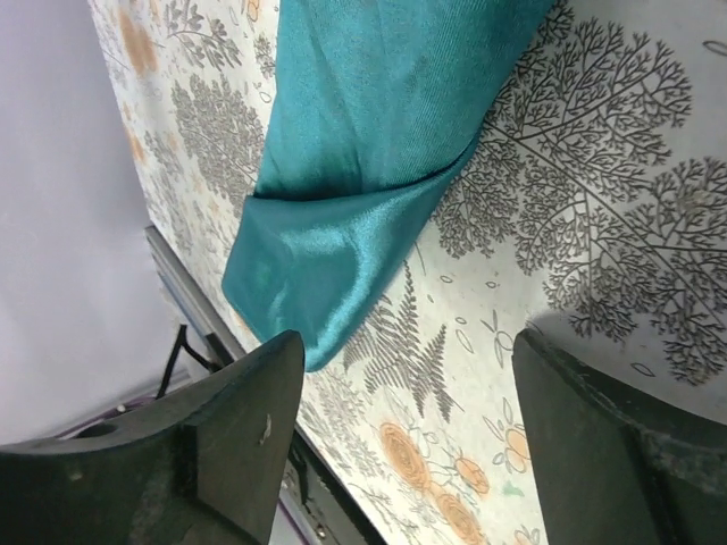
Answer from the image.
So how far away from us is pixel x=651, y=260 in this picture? About 10.4 cm
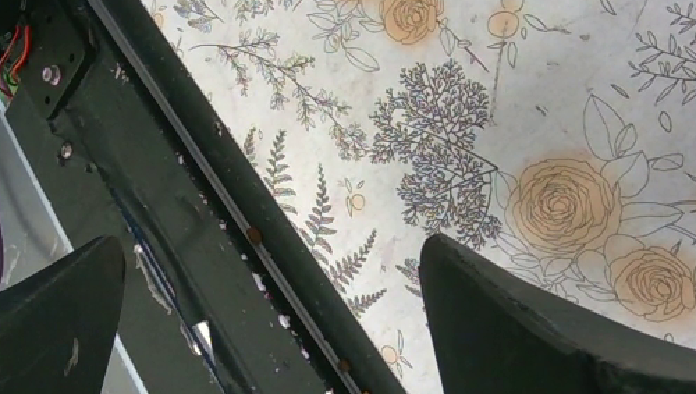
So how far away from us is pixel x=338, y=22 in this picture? About 29.2 cm
